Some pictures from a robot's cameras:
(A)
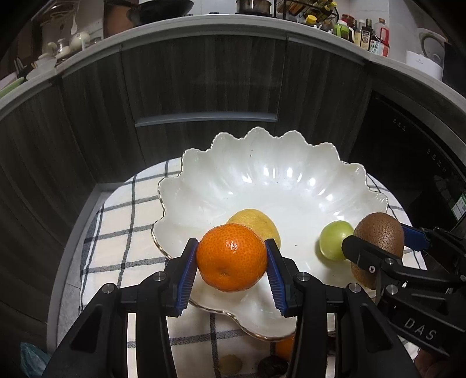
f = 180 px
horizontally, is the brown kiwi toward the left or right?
right
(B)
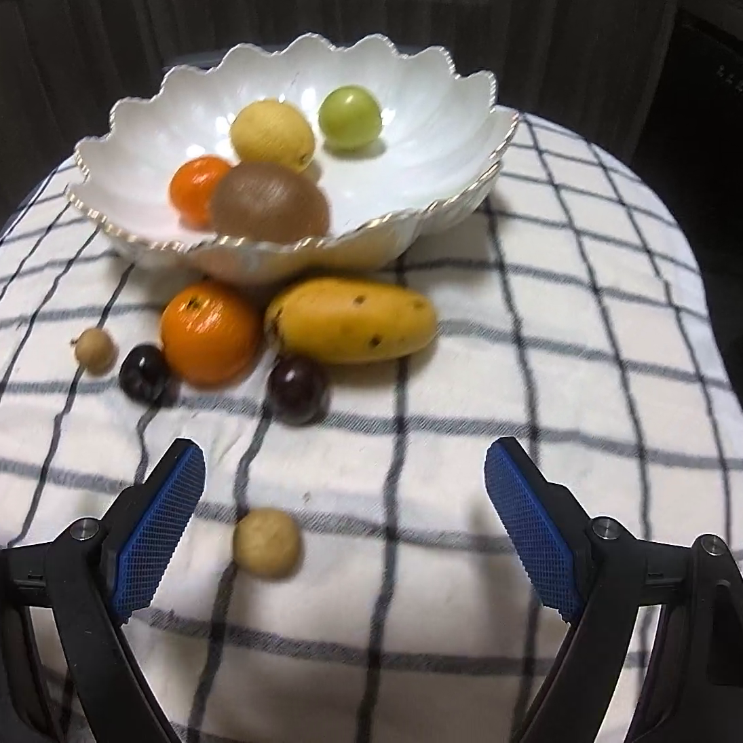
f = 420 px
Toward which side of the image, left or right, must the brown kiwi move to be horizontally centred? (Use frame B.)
right
